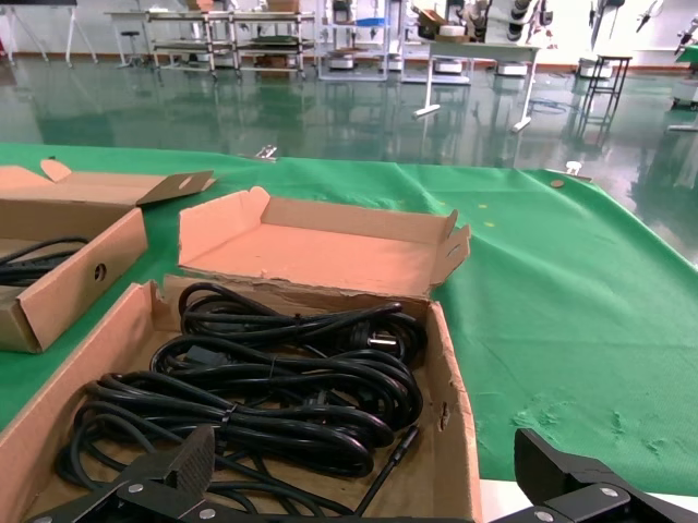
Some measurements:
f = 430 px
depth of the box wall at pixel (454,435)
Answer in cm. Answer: Looks like 24.7 centimeters.
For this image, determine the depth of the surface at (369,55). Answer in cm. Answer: Looks like 446.0 centimeters.
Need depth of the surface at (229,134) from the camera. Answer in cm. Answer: That's 311.9 centimeters.
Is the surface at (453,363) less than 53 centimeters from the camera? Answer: Yes
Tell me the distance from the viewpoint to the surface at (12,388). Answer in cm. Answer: Roughly 30.9 centimeters.
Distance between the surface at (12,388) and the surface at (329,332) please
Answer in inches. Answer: Roughly 9.3 inches.
